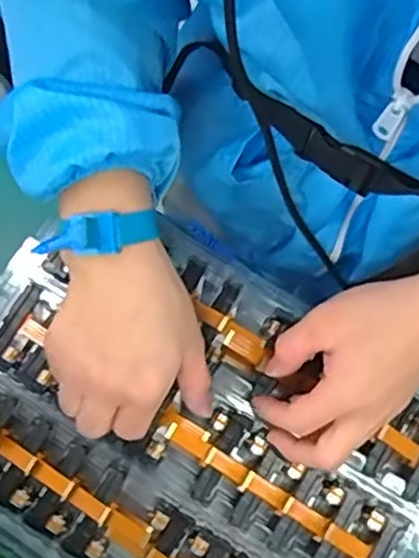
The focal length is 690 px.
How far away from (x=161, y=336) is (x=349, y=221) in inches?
6.60

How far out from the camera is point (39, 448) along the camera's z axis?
0.521 m

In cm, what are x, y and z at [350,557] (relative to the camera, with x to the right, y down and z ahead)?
(10.3, 20.6, 52.2)

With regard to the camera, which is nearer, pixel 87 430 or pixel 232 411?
pixel 87 430

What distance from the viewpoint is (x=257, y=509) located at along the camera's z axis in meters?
0.522

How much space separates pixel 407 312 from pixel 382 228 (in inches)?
2.74

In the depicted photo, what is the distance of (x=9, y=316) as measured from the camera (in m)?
0.543

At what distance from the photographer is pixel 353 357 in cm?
45.5

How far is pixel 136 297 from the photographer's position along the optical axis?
44.2 cm

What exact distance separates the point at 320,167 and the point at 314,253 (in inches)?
3.74

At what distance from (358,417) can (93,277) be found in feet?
0.654

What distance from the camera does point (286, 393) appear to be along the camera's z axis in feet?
1.785

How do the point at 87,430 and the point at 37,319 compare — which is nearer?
the point at 87,430

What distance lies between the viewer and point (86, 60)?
42.8 centimetres

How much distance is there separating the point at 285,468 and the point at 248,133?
25.3cm

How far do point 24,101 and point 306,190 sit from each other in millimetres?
204

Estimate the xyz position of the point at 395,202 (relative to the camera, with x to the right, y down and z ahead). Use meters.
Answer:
(0.123, -0.052, 0.465)

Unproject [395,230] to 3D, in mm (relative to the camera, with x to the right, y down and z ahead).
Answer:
(130, -34, 492)

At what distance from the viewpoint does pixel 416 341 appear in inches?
17.66

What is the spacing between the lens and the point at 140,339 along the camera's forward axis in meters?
0.444
